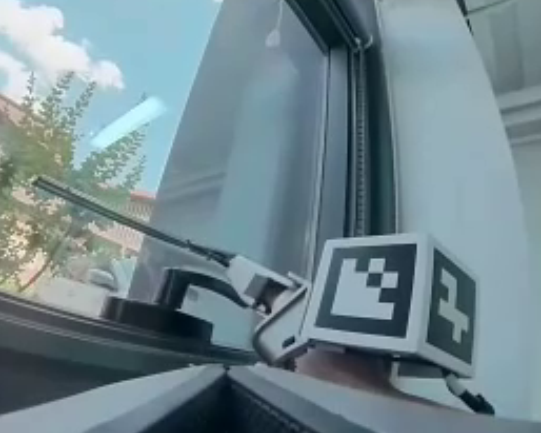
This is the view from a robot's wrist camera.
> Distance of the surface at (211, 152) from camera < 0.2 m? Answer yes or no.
No.
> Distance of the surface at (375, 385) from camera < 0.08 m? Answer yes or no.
No.
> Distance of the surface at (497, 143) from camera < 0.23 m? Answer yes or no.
No.
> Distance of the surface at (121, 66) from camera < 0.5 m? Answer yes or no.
Yes.
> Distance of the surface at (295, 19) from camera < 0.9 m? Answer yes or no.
Yes.
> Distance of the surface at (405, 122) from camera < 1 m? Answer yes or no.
Yes.
